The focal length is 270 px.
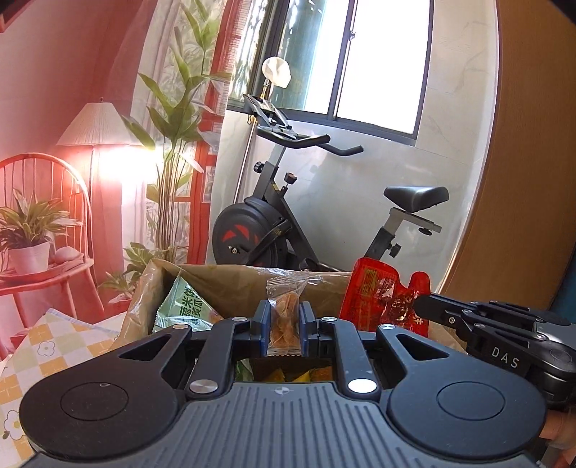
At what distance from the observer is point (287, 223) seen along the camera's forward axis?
1175mm

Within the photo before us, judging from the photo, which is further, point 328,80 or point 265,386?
point 328,80

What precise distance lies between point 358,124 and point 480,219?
99.2cm

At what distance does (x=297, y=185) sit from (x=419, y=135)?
0.708 meters

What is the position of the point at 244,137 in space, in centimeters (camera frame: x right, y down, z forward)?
(-24.3, -64.1, 148.5)

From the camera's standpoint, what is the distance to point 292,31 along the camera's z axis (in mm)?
1438

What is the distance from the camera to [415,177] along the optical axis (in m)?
1.080

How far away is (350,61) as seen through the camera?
1276 millimetres

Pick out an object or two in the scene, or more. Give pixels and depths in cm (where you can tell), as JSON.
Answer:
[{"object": "lamp", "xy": [97, 126], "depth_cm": 54.8}, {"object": "black exercise bike", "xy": [274, 223], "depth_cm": 121.0}, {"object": "wooden panel", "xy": [533, 180]}, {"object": "checked cloth", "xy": [47, 353]}, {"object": "brown cardboard box", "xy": [234, 284], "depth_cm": 30.5}]

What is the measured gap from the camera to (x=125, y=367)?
0.062 m

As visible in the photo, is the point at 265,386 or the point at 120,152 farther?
the point at 120,152

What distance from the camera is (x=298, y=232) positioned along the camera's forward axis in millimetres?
1157

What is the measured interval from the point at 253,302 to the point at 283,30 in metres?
1.930

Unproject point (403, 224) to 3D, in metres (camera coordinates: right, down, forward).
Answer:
(0.537, -0.103, 1.152)

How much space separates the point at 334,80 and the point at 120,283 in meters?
1.486

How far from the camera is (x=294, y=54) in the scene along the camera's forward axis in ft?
4.841

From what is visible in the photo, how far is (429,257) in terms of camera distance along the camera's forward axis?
3.648 ft

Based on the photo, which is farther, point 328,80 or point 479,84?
point 328,80
